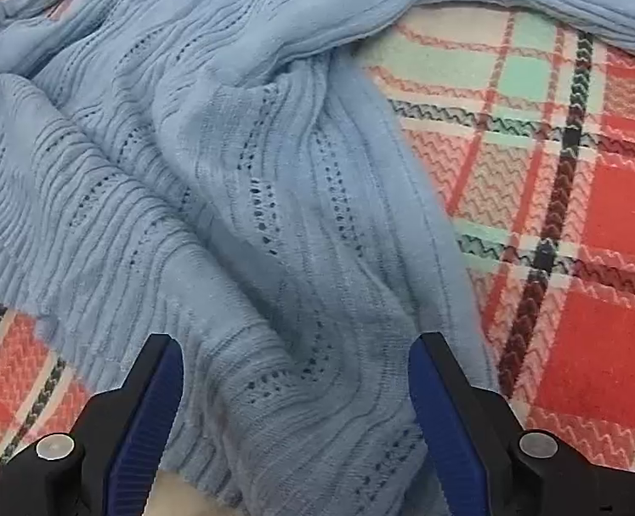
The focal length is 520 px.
Which one is more in the foreground, the light blue knit sweater at pixel (227, 88) or point (570, 278)? Return JSON. Answer: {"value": "point (570, 278)"}
Compute the depth of point (0, 59) in camera coordinates. I need it in centimetres. Return JSON. Answer: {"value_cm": 26.3}
Depth reading at point (564, 242), in centimetres? Return JSON. Answer: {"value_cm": 14.6}
distance from camera to point (567, 388), in centimetres? Return JSON. Answer: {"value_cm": 12.6}
Please estimate how far the light blue knit sweater at pixel (227, 88) lies from point (0, 59). I need it in centimetres. Return JSON. Answer: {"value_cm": 19.2}
